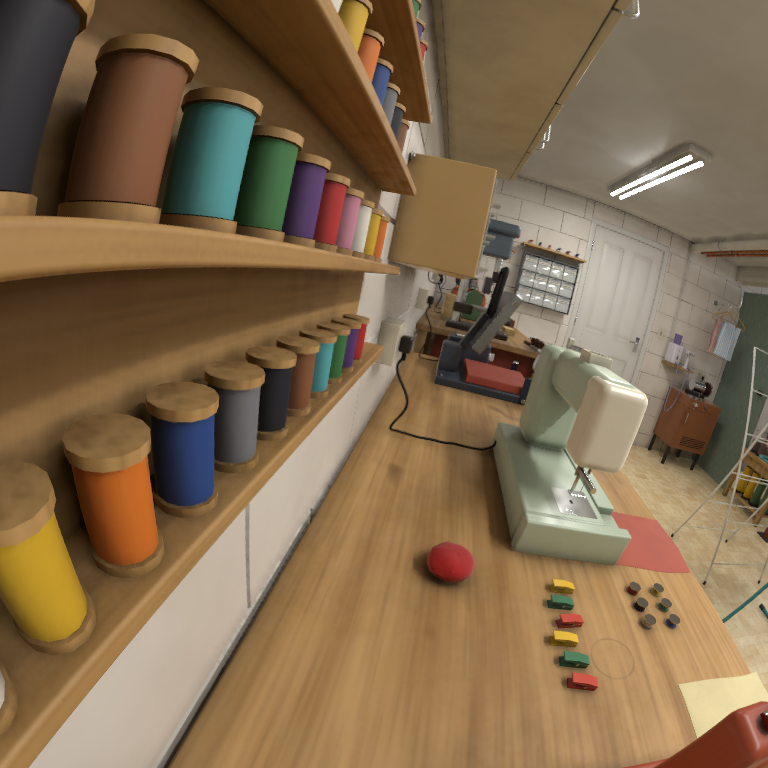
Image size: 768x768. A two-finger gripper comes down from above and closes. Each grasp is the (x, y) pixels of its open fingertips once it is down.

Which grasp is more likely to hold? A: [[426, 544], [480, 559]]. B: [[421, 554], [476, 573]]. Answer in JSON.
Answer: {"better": "B", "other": "slips"}

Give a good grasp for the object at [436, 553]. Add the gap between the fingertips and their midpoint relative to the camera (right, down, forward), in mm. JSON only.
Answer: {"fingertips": [[418, 559], [476, 580]], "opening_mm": 80, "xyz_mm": [80, 237, 440]}

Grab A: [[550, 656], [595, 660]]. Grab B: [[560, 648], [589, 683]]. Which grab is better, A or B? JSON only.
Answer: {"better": "A", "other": "blocked"}

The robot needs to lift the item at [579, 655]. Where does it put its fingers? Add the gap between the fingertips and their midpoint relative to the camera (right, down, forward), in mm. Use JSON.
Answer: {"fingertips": [[542, 658], [603, 665]], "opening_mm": 82, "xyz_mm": [214, 314, 309]}

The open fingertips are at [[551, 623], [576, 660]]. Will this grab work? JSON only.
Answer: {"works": false, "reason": "blocked"}

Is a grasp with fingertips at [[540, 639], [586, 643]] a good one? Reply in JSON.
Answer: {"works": true}

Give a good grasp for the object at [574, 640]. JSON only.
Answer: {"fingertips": [[542, 643], [584, 639]]}

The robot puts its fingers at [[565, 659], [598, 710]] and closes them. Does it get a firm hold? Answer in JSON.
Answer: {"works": false, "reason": "blocked"}

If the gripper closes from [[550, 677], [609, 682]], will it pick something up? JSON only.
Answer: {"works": true}

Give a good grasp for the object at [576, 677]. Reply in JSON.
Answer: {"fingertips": [[551, 686], [609, 681]]}

